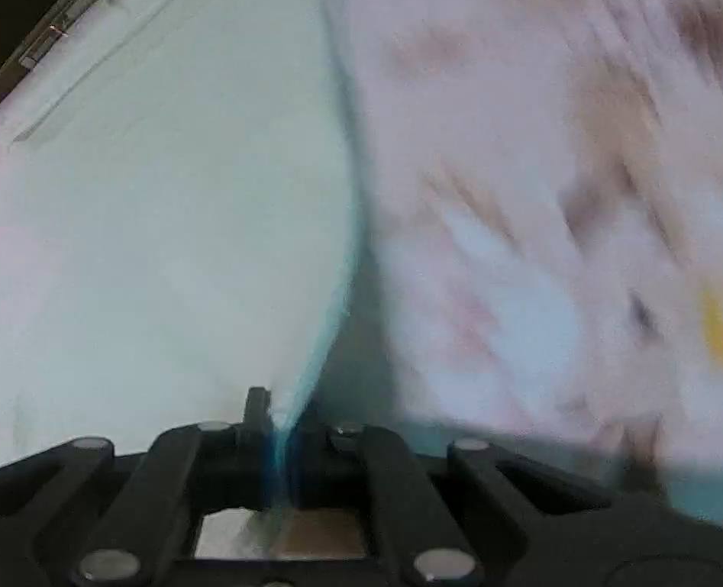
depth of the surface at x=534, y=107
Report lengths in centimetres. Leave out the unit.
17.4

Point to any sheet, then give the depth in centimetres. Write 'missing' for anything that's not in the picture.
x=637, y=133, 14.9 cm

The surface at x=688, y=15 and the surface at x=103, y=386: which is further from the camera?
surface at x=103, y=386

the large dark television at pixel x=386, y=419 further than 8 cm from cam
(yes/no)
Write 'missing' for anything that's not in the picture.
missing

